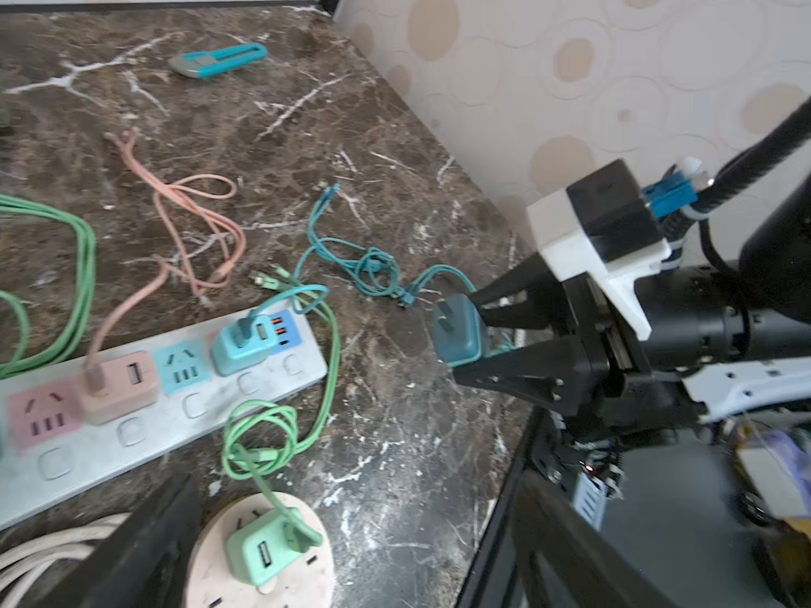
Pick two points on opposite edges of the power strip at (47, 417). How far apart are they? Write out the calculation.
Physical span ≈ 8.0 cm
Edge pixels: (27, 372), (82, 491)
Span in pixels = √((82 - 27)² + (491 - 372)²) = 131 px
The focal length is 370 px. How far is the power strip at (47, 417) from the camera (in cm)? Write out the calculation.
Distance = focal length · physical span / span in pixels = 370 · 8.0 / 131 = 22.6 cm
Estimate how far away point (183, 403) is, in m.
0.273
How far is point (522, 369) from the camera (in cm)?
22.1
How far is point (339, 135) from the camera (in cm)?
55.1
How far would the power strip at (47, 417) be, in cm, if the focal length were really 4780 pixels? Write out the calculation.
Distance = focal length · physical span / span in pixels = 4780 · 8.0 / 131 = 291.9 cm
